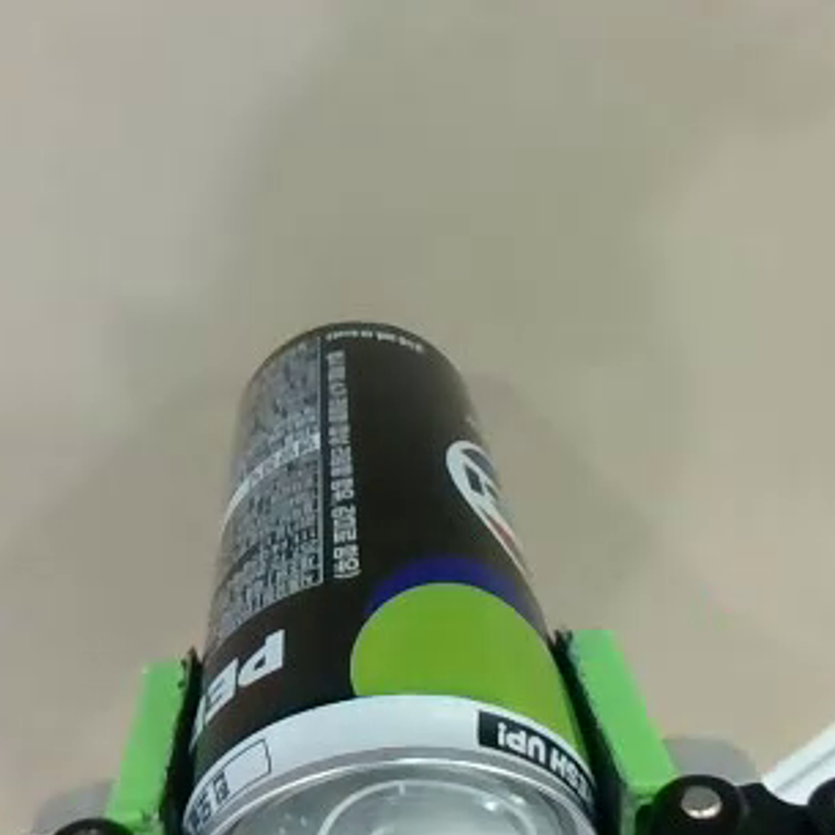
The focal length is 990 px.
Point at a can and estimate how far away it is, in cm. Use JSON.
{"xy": [390, 803], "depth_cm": 11.0}
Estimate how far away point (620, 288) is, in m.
0.266
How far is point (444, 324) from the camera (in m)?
0.268
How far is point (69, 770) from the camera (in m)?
0.320
